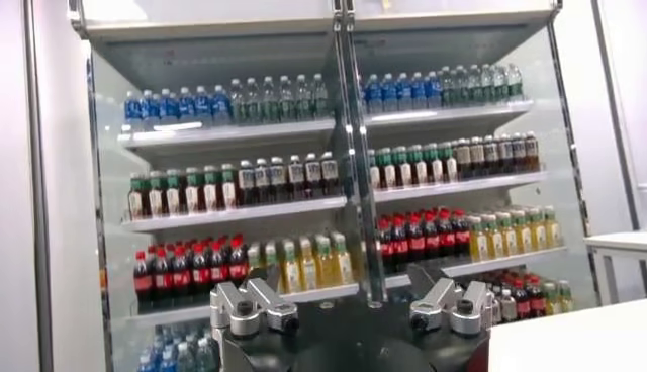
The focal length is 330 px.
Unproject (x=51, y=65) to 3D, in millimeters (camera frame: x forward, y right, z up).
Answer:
(1910, -1577, 728)

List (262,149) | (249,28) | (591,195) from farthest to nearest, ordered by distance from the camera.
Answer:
(591,195) → (262,149) → (249,28)

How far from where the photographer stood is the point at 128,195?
131.5 cm

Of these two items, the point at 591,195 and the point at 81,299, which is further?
the point at 591,195

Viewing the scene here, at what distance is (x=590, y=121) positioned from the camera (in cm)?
224.0

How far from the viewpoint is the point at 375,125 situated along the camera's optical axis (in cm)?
146.6

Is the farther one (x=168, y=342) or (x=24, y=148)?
(x=24, y=148)

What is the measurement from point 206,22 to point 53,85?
1.271 metres

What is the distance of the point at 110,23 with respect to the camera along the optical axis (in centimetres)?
123.0

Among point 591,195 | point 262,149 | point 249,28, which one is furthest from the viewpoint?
point 591,195

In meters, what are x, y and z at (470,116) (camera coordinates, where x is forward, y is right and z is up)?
(1.532, 0.677, 0.343)

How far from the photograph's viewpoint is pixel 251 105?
1.426 m

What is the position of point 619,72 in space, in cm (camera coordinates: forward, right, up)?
(227.4, 203.1, 81.7)

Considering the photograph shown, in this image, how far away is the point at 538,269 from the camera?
1661 millimetres

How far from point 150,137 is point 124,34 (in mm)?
401

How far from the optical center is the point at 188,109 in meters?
1.416

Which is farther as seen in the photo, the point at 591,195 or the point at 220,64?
the point at 591,195

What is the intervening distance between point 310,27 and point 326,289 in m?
1.064

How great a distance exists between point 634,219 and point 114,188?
3.063 m

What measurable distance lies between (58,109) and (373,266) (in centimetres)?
197.0

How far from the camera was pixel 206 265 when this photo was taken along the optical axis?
51.34 inches

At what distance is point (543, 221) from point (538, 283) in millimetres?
279

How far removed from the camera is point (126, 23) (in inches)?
48.74
